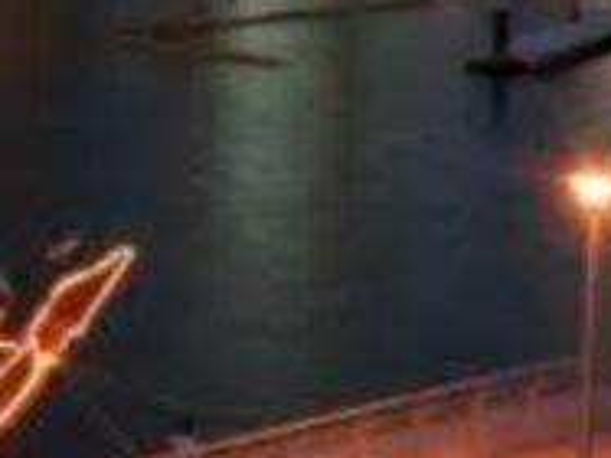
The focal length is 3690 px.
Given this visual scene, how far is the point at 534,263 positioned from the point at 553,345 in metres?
5.13

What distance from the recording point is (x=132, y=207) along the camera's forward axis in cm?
4142

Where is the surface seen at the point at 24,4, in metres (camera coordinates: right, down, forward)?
(-5.65, -4.54, 74.88)

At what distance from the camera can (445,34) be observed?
231 ft

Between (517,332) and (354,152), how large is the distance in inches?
606

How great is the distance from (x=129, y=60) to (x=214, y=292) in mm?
27258

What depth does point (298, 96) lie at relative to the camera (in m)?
55.9

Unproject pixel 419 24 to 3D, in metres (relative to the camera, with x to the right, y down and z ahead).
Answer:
(2.20, -3.97, 72.63)

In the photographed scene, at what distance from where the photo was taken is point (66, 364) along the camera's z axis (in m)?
28.2

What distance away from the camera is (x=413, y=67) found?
6243 cm

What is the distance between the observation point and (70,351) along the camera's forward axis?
27.2 m

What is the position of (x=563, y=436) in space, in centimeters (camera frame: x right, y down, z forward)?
(144, 117, 2133)

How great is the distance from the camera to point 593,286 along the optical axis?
18.5 meters

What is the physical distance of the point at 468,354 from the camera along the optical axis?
3184 cm

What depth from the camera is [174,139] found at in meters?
49.5
